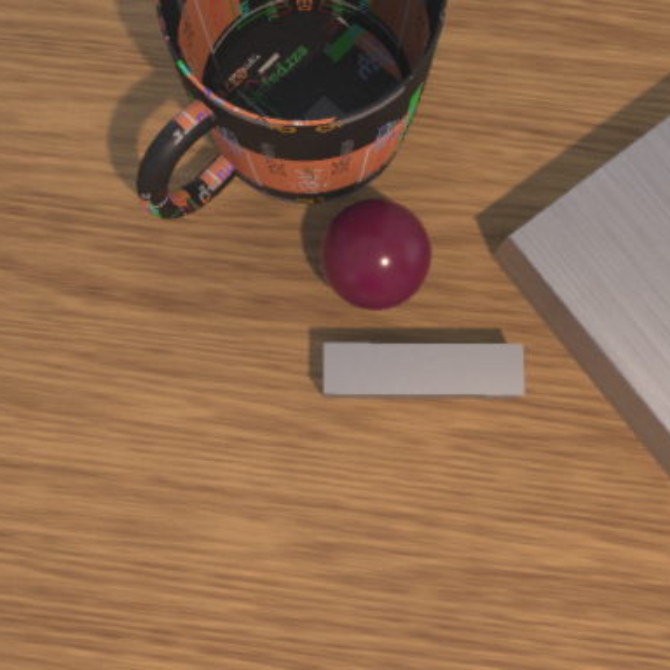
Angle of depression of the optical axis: 81 degrees
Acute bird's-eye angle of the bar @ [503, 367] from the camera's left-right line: 0 degrees
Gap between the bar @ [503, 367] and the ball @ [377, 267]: 1.2 centimeters
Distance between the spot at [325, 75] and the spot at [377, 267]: 9.3 centimeters
